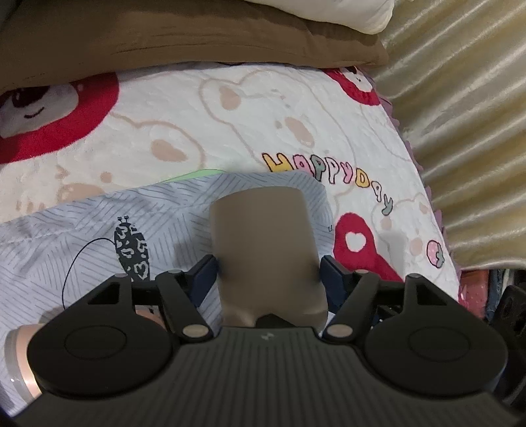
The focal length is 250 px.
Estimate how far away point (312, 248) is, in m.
0.142
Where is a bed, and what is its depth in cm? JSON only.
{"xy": [229, 108], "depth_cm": 27.5}
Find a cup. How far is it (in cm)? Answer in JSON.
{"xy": [263, 236], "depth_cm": 13.3}
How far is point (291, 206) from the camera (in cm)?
14.4
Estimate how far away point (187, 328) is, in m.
0.062
